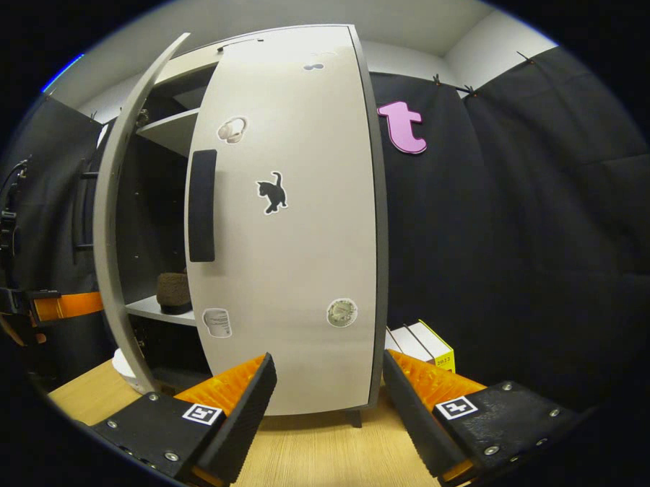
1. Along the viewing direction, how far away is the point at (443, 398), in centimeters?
Somewhere near 7.5 cm.
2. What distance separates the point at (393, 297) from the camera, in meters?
Roughly 0.793 m from the viewpoint.
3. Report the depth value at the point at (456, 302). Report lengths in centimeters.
Somewhere near 75.5 cm.
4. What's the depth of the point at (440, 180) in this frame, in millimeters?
Somewhere near 774 mm.
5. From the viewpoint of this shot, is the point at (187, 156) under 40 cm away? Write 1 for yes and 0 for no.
0
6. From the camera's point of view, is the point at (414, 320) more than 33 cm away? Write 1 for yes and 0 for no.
1
